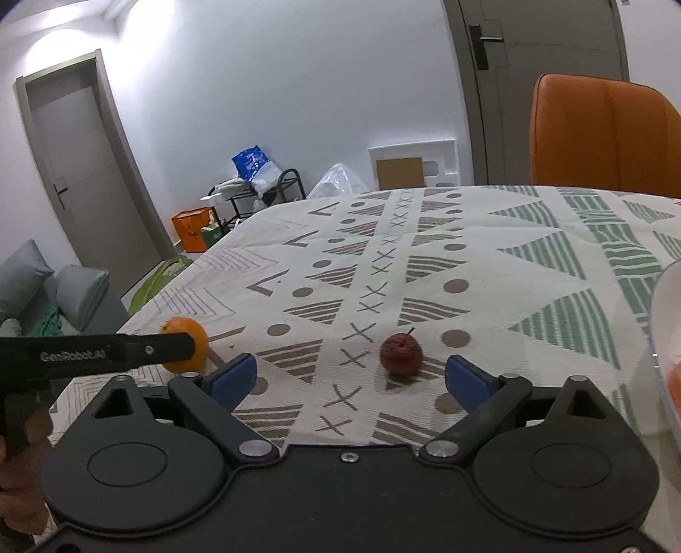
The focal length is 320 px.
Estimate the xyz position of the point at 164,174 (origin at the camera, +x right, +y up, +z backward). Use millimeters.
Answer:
(-1508, 870, -2156)

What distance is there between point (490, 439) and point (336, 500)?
0.038 metres

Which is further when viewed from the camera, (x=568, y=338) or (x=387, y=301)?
(x=387, y=301)

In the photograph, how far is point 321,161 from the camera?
5.632 feet

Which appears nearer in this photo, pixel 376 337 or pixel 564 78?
pixel 376 337

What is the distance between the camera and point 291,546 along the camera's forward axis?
3.3 cm

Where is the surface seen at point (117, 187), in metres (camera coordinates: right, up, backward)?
(-1.884, 0.758, -1.984)

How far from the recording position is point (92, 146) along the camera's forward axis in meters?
1.686

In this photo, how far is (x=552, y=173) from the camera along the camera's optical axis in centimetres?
45.2

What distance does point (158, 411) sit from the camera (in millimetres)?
75

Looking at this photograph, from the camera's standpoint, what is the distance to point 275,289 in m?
0.285

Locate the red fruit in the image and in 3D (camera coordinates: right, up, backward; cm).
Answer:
[401, 353], at (2.9, -4.0, -17.2)

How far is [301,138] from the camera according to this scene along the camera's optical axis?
5.468ft

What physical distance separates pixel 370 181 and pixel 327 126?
39.2cm

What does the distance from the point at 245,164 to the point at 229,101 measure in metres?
0.468

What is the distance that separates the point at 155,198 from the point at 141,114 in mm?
739

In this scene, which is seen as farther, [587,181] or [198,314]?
[587,181]

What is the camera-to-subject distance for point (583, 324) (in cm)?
16.2
